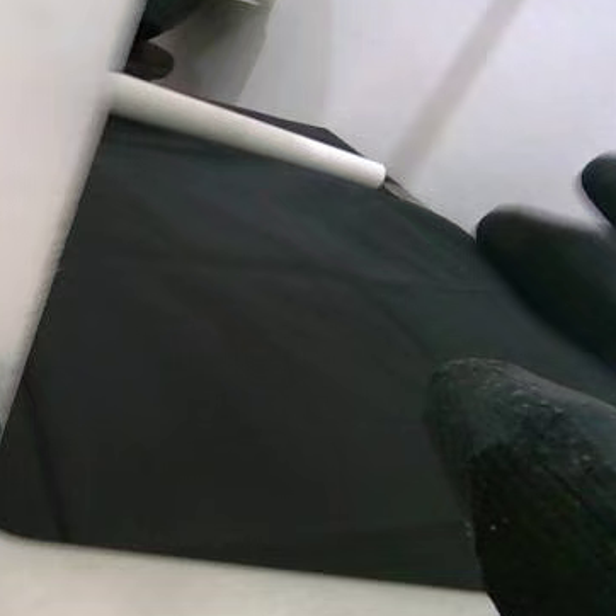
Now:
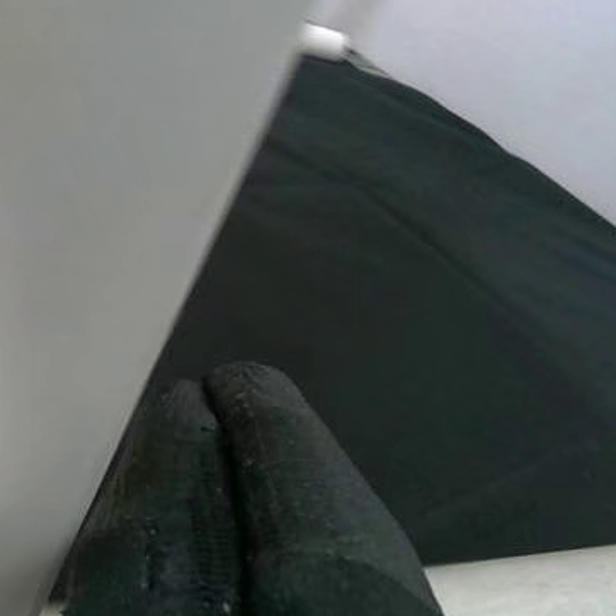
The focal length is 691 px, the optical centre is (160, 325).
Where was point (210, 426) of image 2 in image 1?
on the gripper
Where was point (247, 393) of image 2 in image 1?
on the gripper
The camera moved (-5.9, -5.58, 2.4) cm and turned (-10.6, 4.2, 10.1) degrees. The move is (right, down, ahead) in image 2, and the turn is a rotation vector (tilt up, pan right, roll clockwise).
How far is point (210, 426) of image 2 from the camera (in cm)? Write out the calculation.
Same point in image 1: it moves with the camera, so can't triangulate
Depth ≈ 7.7 cm
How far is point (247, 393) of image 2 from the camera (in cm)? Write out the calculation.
Same point in image 1: it moves with the camera, so can't triangulate
Depth ≈ 8.0 cm
